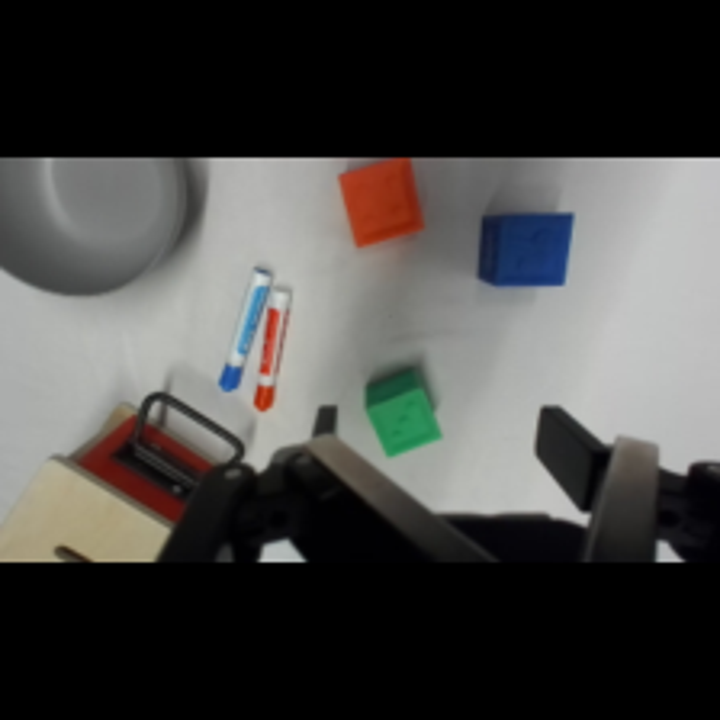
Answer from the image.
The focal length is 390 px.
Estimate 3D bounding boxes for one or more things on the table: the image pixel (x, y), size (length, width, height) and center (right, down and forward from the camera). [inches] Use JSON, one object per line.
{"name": "blue cube", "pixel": [515, 249], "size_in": [2.4, 2.0, 2.0], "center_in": [5.2, -3.6, 12.8]}
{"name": "green cube", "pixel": [400, 413], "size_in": [2.4, 2.2, 2.0], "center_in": [1.5, 1.8, 14.4]}

